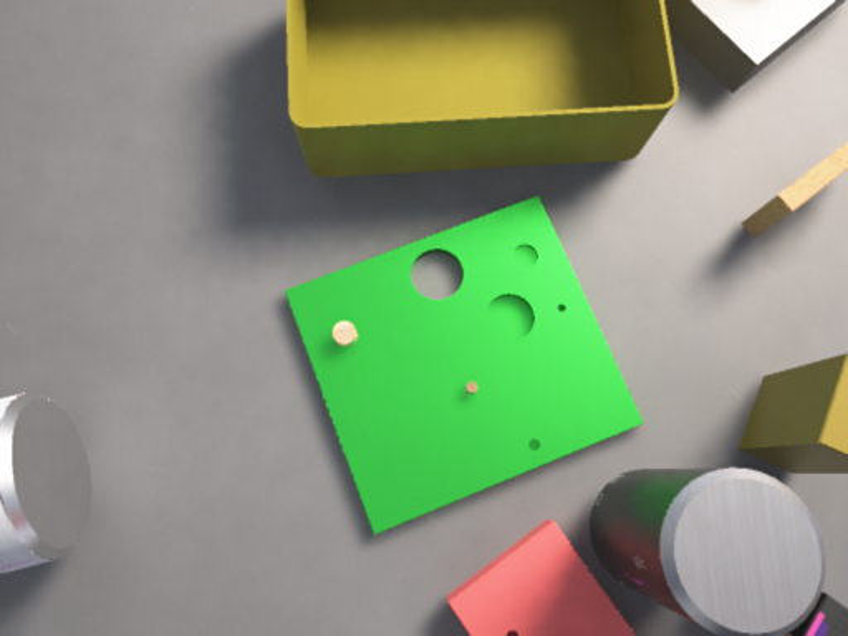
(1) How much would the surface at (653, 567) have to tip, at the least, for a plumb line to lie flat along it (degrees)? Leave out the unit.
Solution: 0
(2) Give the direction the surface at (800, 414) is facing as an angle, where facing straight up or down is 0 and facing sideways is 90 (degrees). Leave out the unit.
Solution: 90
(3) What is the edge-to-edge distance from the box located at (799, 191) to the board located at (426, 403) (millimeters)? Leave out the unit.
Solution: 113
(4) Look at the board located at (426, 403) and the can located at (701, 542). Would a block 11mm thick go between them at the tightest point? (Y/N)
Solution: Y
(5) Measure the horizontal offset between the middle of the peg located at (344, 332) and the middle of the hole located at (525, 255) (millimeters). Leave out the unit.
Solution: 118
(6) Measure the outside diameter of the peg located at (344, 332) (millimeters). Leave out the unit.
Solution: 13
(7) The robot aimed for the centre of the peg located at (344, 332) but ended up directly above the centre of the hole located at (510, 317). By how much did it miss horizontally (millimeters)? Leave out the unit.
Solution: 98
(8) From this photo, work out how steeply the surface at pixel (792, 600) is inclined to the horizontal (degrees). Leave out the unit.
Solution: 0
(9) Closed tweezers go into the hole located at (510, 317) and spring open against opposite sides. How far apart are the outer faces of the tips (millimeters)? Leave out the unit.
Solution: 29
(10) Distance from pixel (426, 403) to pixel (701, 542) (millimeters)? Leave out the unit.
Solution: 169
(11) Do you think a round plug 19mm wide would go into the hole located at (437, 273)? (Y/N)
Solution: Y
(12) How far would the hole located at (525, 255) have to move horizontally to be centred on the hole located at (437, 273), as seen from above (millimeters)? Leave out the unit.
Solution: 55
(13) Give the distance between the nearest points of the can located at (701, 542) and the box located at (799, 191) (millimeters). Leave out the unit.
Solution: 158
